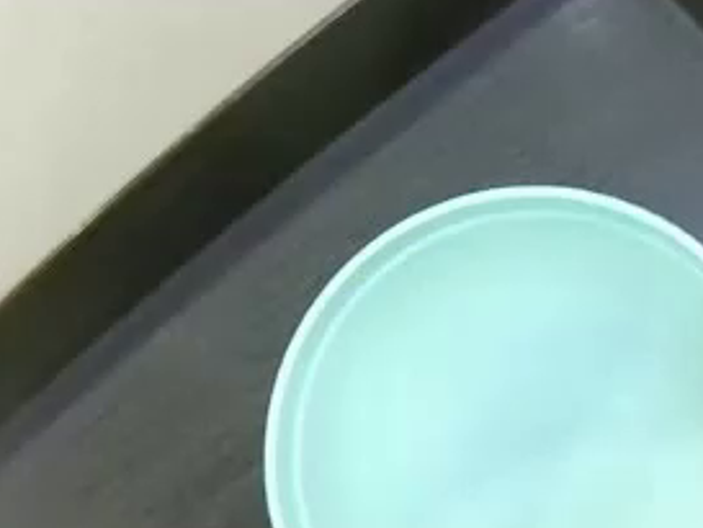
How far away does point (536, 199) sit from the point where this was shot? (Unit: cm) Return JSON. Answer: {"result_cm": 19.4}
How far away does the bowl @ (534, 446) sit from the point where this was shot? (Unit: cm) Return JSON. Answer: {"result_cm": 22.8}
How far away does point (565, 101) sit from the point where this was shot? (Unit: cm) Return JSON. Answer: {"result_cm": 25.3}
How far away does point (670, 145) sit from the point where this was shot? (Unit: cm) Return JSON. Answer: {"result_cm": 24.0}
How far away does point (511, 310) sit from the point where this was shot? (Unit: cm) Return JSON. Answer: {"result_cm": 22.4}
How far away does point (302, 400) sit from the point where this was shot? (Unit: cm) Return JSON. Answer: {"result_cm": 20.7}
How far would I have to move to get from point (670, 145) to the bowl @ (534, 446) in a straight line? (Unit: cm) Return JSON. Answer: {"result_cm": 8.9}
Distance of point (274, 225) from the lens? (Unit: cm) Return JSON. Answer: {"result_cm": 27.5}
